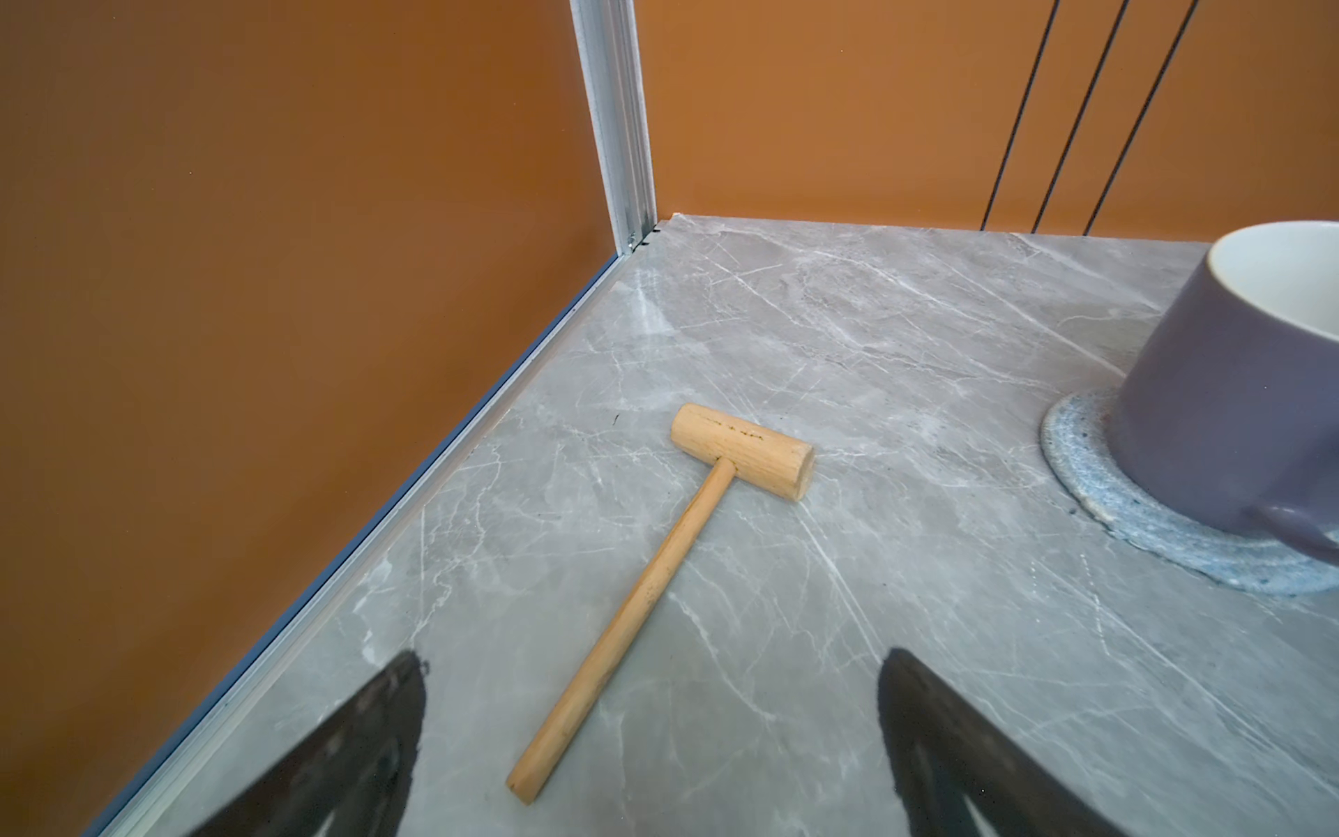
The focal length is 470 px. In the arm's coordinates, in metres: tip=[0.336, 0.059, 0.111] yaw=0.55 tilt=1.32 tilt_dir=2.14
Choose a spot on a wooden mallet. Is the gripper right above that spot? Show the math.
Wooden mallet: pixel (741, 448)
Going straight down, the gripper lands at: (685, 799)
Error right in the picture ≈ 0.037 m
Error up in the picture ≈ 0.125 m
Picture right, in the arm's axes = (cos(yaw), sin(yaw)) = (cos(0.55), sin(0.55)) = (0.853, 0.523)
Picture up, in the arm's axes = (-sin(yaw), cos(yaw)) = (-0.523, 0.853)
Move = error right × picture right + error up × picture up = 0.037 × (0.853, 0.523) + 0.125 × (-0.523, 0.853) = (-0.034, 0.126) m
Target = tip + move = (0.336, 0.059) + (-0.034, 0.126) = (0.302, 0.185) m
Distance to move = √((-0.034)² + 0.126²) = 0.131 m
Lined up (within 0.02 m)? 0.131 ≥ 0.02, so no
